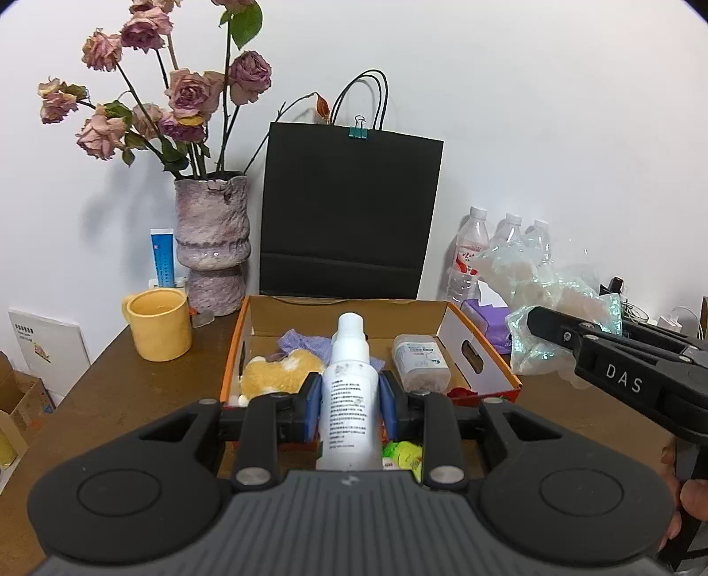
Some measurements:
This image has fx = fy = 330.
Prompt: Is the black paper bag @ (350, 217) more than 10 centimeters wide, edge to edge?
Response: yep

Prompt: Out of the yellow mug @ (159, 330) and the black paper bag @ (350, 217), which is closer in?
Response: the yellow mug

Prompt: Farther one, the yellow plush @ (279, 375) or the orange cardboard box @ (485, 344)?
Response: the orange cardboard box

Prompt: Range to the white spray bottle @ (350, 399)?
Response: 13.0 centimeters

